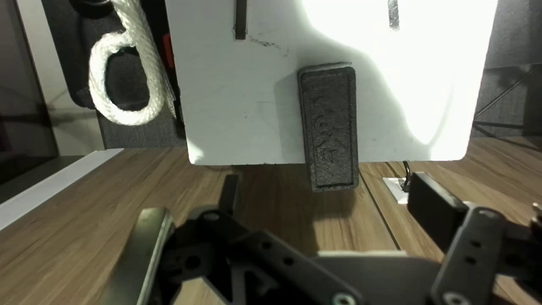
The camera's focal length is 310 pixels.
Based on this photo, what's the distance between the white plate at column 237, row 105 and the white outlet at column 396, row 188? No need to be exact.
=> approx. 667 millimetres
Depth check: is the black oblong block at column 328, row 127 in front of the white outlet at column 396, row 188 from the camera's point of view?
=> yes
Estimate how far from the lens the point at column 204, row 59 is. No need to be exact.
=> approx. 313 millimetres
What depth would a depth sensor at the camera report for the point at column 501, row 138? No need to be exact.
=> approx. 1210 millimetres
